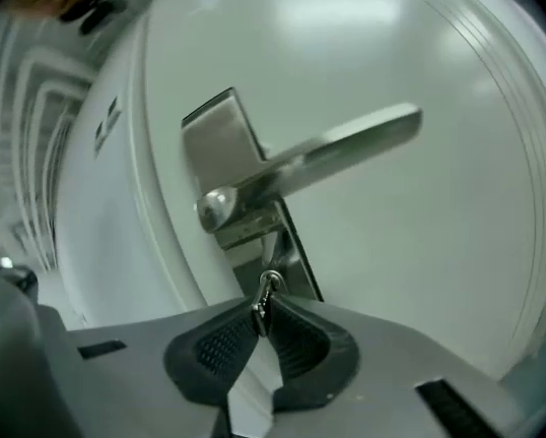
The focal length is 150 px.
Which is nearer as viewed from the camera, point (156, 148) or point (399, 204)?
point (399, 204)

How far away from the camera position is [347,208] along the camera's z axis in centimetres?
13.7

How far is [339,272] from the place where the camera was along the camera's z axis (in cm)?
14.1

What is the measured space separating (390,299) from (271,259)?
137mm

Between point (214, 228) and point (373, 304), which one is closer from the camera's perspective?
point (214, 228)

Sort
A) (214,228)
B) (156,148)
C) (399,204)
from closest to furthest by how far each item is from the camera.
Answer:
1. (214,228)
2. (399,204)
3. (156,148)

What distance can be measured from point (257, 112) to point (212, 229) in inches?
5.20

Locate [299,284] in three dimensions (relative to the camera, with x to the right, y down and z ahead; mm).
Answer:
(26, 63, 141)

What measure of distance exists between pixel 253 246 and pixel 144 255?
26.8cm

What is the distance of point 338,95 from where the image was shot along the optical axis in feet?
0.413

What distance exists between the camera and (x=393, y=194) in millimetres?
127

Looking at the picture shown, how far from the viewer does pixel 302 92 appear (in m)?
0.133

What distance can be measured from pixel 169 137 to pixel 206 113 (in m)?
0.063

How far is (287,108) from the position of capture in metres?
0.138

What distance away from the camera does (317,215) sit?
0.142 metres

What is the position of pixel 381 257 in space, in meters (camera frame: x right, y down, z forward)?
(0.107, 0.037, 0.133)

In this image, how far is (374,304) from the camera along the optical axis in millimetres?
136
